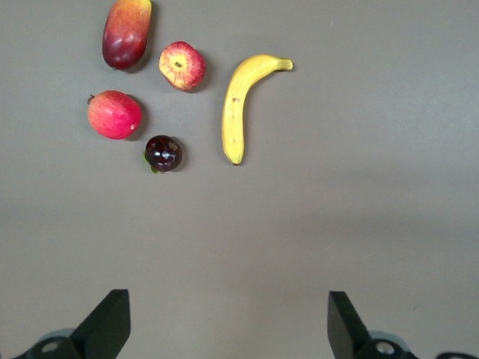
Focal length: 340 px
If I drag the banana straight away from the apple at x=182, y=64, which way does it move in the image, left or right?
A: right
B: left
A
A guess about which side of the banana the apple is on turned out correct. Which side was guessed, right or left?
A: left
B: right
A
